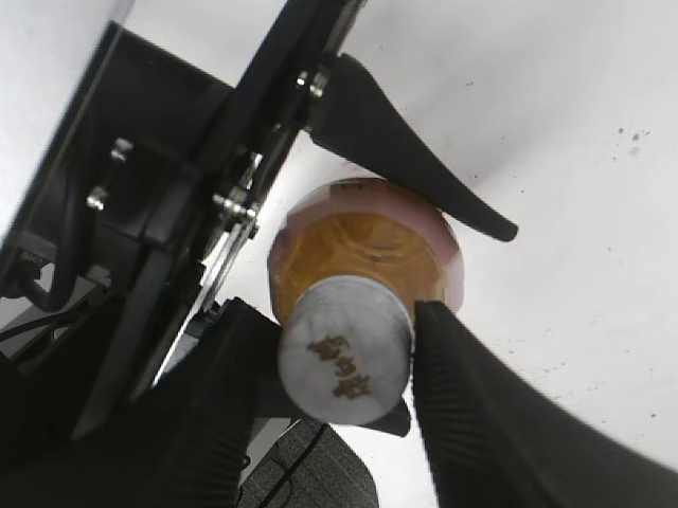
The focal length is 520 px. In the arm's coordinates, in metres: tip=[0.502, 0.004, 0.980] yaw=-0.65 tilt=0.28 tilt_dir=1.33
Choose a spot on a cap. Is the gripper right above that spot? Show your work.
Cap: pixel (345, 349)
Spot straight below the gripper: (336, 343)
Offset right in the picture ≈ 0.003 m
Offset up in the picture ≈ 0.003 m
Picture right, in the arm's axes = (cos(yaw), sin(yaw)) = (cos(-0.65), sin(-0.65)) = (0.796, -0.605)
Picture up, in the arm's axes = (-sin(yaw), cos(yaw)) = (0.605, 0.796)
Move = offset right * picture right + offset up * picture up = 0.003 * (0.796, -0.605) + 0.003 * (0.605, 0.796) = (0.004, 0.001) m
Goal = tip + move = (0.502, 0.004) + (0.004, 0.001) = (0.506, 0.005) m
Distance to move = sqrt(0.004^2 + 0.001^2) = 0.004 m
Lined up (within 0.02 m)? 0.004 < 0.02, so yes
